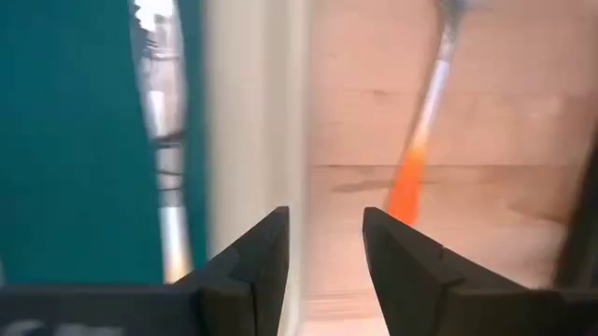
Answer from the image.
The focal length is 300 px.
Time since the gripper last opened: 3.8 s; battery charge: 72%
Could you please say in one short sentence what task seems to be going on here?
The gripper seems to be reaching for a slim utensil-like object or moving one around.
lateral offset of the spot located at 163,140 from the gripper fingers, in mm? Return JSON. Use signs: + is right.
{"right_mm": -86}
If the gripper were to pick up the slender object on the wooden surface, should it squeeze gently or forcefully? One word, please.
Gently
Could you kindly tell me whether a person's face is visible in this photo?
No, there isn't one.
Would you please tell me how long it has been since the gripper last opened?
3.8 s
